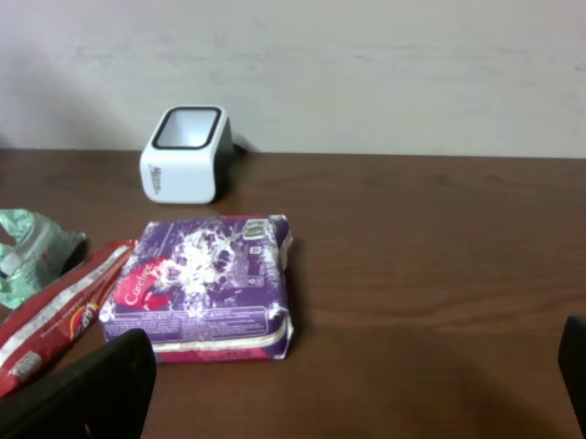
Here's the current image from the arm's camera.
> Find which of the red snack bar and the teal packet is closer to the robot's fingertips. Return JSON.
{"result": "red snack bar"}
